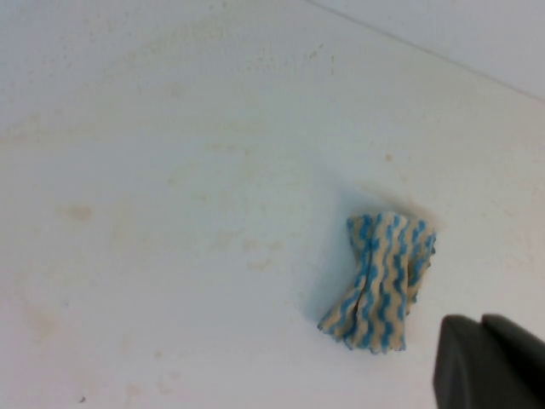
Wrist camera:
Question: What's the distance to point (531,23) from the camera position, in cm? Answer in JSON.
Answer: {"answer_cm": 40.7}

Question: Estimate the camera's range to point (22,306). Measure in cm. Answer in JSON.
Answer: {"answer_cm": 41.4}

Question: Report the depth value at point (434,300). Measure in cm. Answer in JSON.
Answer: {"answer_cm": 42.5}

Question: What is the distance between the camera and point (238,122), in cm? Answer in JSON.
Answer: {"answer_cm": 47.2}

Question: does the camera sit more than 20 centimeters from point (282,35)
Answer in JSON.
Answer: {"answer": true}

